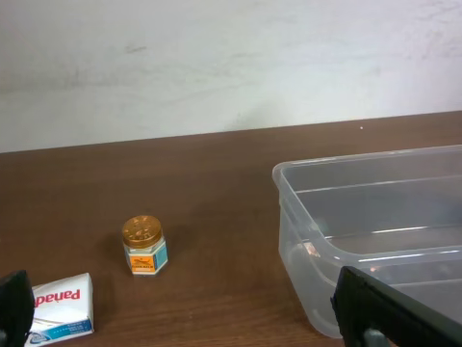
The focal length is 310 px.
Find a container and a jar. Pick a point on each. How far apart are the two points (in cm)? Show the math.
Container: pixel (388, 212), depth ≈ 32.5 cm
Jar: pixel (141, 230), depth ≈ 29.8 cm
Difference in the image plane ≈ 25.5 cm
Depth difference = 32.5 - 29.8 = 2.7 cm
Straight-line distance = √(difference in the image plane² + depth difference²) = √(25.5² + 2.7²) = 25.6 cm
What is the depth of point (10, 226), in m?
0.404
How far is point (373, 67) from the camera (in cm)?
58.9
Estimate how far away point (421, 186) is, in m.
0.311
